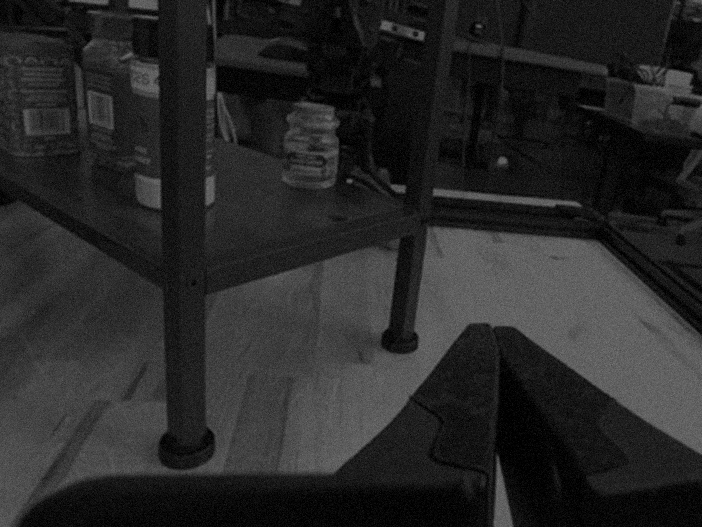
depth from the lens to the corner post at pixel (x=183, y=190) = 0.300 metres.
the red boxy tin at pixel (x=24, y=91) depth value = 0.468 metres.
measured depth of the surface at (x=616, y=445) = 0.060 metres.
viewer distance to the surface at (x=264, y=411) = 0.392 metres.
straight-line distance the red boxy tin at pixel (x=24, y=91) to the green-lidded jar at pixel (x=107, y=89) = 0.070 metres.
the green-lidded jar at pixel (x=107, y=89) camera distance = 0.444 metres.
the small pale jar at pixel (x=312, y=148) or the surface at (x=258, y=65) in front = The small pale jar at pixel (x=312, y=148).
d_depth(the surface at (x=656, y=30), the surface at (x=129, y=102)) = 2.445 metres.
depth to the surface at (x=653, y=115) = 2.110 metres.
